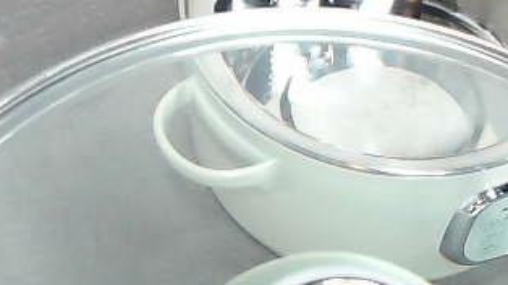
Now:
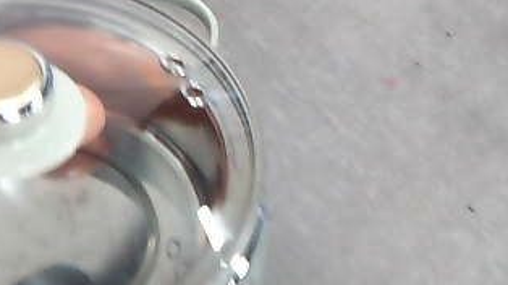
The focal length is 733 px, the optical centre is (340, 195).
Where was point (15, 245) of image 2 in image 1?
[360, 110]
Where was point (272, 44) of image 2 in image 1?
out of view
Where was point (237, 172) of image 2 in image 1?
out of view
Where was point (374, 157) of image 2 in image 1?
out of view
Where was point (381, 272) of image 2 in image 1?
out of view
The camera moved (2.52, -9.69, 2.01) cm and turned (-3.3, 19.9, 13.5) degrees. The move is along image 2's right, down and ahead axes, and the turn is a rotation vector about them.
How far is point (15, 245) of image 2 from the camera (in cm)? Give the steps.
In image 1: (360, 110)
Lens distortion: small
Without the rotation = (360, 110) rotated by (3.3, -19.9, -13.5) degrees = (71, 90)
Disparity in y = 90 - 245 = -155 px
Pixels from centre = 90 - 195 = -105 px
Depth = (focal length · move down - pixels from centre · move ahead) / disparity = (733 · (-9.69) - (-105) · 2.01) / (-155) = (-7102.77 - (-211.05)) / (-155) = -6891.72 / (-155) = 44.5 cm
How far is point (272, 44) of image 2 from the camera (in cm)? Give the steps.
In image 1: out of view, so can't triangulate
Depth by eye ≈ 61.1 cm
